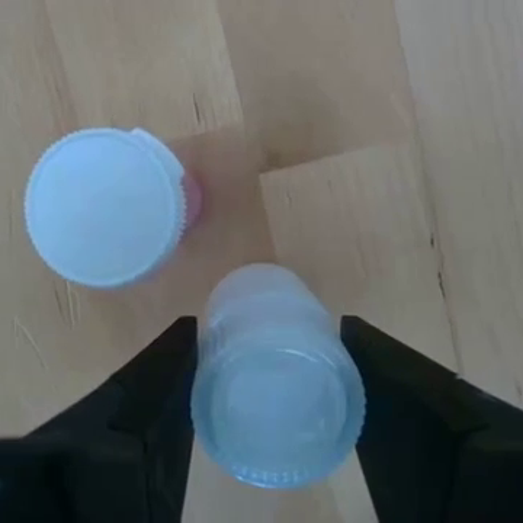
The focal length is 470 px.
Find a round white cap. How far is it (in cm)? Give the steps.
Pixel: (105, 195)
Endpoints: (25, 208), (185, 208)
Apparent size = 185 - 25 = 160 px
Real size ≈ 2.7 cm
Depth = focal length · real size / apparent size = 470 · 2.7 / 160 = 7.9 cm
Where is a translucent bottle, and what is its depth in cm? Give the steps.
Pixel: (279, 391)
Endpoints: (198, 365), (362, 389)
Apparent size = √((362 - 198)² + (389 - 365)²) = 166 px
Real size ≈ 2.9 cm
Depth = focal length · real size / apparent size = 470 · 2.9 / 166 = 8.2 cm
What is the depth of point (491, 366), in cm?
14.0
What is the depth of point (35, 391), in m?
0.15
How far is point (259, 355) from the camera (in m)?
0.08
